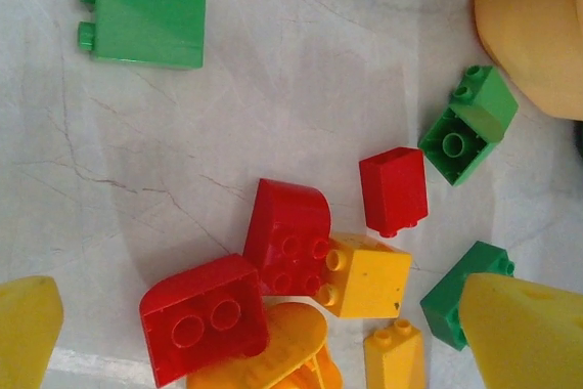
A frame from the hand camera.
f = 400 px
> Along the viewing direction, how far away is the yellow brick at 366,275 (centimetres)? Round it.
18 cm
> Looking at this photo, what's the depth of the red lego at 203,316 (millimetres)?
155 mm
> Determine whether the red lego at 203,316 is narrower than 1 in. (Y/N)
N
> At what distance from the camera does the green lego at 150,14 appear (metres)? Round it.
0.14 m
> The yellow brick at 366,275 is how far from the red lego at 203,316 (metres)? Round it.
0.07 m
